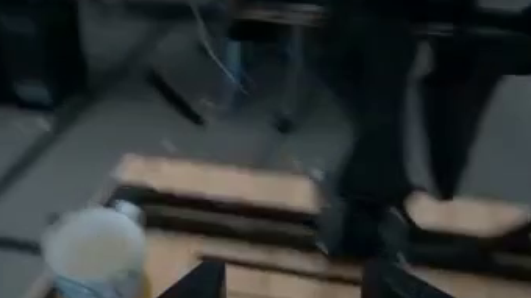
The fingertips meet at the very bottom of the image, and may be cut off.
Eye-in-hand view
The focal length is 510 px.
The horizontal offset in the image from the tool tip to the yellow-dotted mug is 15.7 centimeters to the left.
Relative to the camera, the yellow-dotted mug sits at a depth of 45.4 centimeters.
